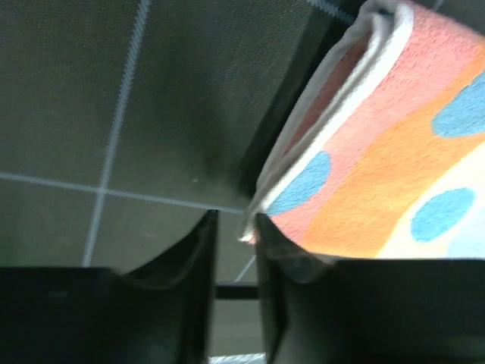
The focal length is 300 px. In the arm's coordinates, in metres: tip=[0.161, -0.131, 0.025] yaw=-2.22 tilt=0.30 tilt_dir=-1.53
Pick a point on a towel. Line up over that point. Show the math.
Towel: at (373, 174)
Where the gripper would land: (228, 195)
Error right in the image ~ 0.072 m
Error up in the image ~ 0.017 m
Image right, in the arm's axes = (cos(yaw), sin(yaw)) = (cos(-2.22), sin(-2.22)) = (-0.605, -0.797)
Image up, in the arm's axes = (-sin(yaw), cos(yaw)) = (0.797, -0.605)
Move = error right * image right + error up * image up = 0.072 * (-0.605, -0.797) + 0.017 * (0.797, -0.605) = (-0.030, -0.068) m
Target = tip + move = (0.161, -0.131) + (-0.030, -0.068) = (0.131, -0.199) m
Length of the move = sqrt((-0.030)**2 + (-0.068)**2) = 0.074 m
Lined up already (within 0.02 m)? 0.074 >= 0.02, so no
